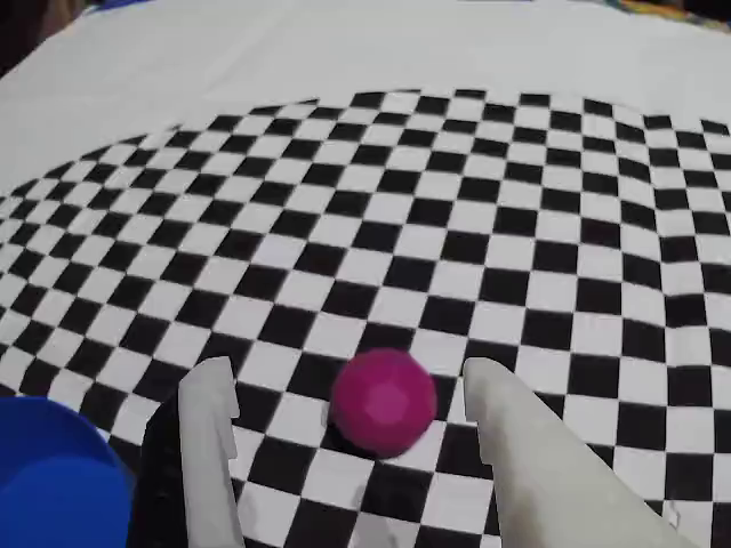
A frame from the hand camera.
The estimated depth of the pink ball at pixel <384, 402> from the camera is 18.4 cm.
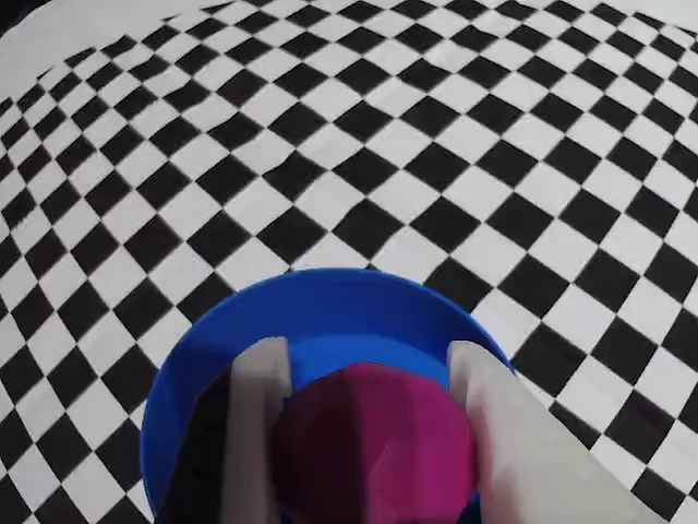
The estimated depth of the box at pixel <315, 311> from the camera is 18.2 cm.
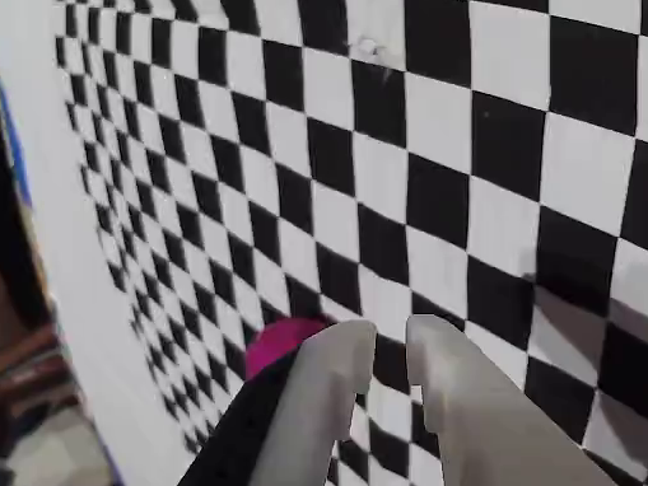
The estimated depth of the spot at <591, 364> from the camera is 14.3 cm.
